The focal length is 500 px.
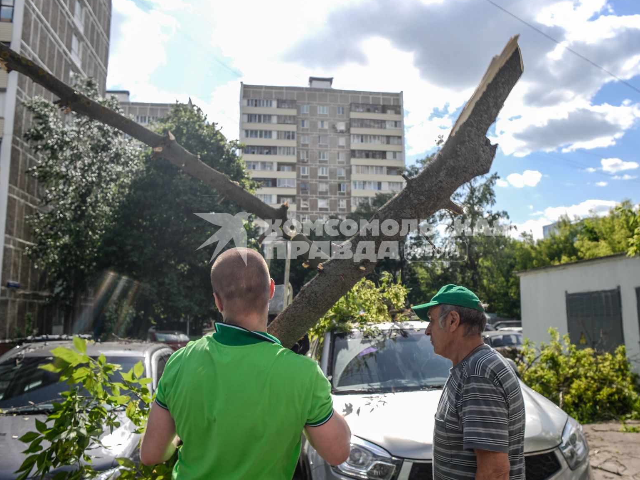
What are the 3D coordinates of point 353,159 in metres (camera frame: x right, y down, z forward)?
(4.38, -10.28, 64.35)

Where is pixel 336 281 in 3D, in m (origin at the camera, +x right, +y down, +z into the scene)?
(0.10, 0.24, 2.87)

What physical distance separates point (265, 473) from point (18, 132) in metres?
34.2

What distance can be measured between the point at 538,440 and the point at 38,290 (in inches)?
1404

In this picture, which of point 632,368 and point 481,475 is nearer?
point 481,475

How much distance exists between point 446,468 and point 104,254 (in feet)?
80.8

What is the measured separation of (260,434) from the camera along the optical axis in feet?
5.98

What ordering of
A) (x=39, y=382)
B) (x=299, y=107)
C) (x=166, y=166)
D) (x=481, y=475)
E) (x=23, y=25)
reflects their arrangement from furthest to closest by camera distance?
(x=299, y=107)
(x=23, y=25)
(x=166, y=166)
(x=39, y=382)
(x=481, y=475)

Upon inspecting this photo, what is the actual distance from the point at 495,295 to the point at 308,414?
126 ft

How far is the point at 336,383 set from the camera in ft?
14.5

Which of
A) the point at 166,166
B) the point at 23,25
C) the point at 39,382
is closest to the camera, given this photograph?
the point at 39,382

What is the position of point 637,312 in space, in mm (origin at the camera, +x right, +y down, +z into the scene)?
(7094, 1615, 10862)

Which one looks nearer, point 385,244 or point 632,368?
point 385,244

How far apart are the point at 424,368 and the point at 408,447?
145 cm

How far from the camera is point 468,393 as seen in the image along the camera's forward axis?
215 cm

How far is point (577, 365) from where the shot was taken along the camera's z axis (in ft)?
30.6

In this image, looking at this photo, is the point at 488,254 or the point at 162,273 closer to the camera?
the point at 162,273

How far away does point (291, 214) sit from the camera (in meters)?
45.6

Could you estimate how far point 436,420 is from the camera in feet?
7.65

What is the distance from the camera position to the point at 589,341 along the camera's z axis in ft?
39.7

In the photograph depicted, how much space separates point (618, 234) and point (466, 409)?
1441 inches

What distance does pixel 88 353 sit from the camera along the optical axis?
509cm

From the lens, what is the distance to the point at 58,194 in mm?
27498
